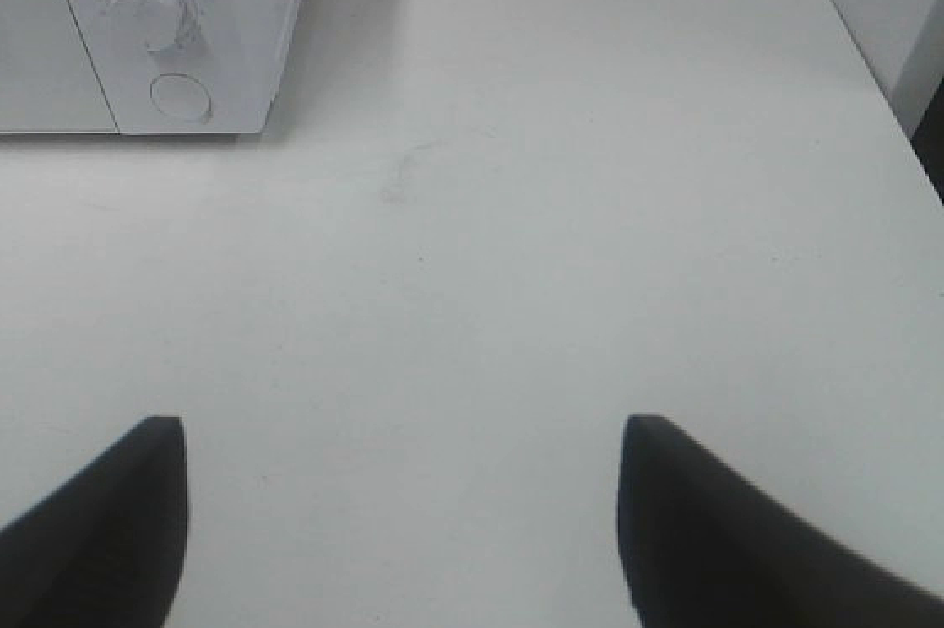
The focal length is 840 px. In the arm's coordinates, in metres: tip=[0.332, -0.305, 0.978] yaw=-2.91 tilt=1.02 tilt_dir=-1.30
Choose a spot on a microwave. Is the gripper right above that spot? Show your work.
Microwave: at (32, 17)
Going straight down, the gripper lands: below the picture
Gap right in the picture ≈ -0.212 m
Gap up in the picture ≈ 0.349 m
Picture right, in the arm's axes = (cos(yaw), sin(yaw)) = (cos(-2.91), sin(-2.91)) = (-0.973, -0.230)
Picture up, in the arm's axes = (-sin(yaw), cos(yaw)) = (0.230, -0.973)
Move = gap right * picture right + gap up * picture up = -0.212 * (-0.973, -0.230) + 0.349 * (0.230, -0.973) = (0.287, -0.291) m
Target = tip + move = (0.332, -0.305) + (0.287, -0.291) = (0.619, -0.596) m
Distance to move = sqrt(0.287^2 + (-0.291)^2) = 0.409 m
Lined up (within 0.02 m)? 0.409 >= 0.02, so no
